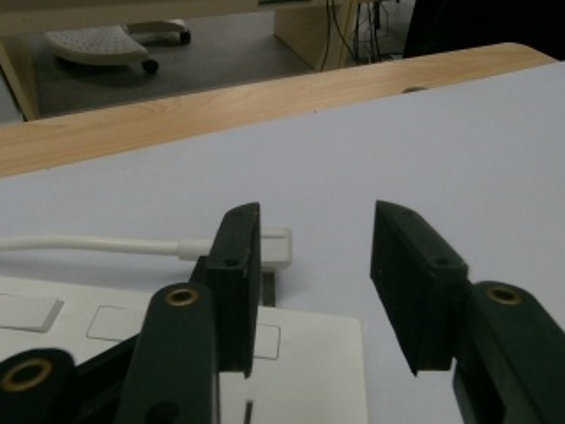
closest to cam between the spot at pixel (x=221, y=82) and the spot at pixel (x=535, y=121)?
the spot at pixel (x=535, y=121)

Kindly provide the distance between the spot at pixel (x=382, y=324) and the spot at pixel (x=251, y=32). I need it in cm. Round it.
around 213 centimeters

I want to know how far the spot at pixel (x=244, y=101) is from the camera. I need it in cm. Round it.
around 36 centimeters

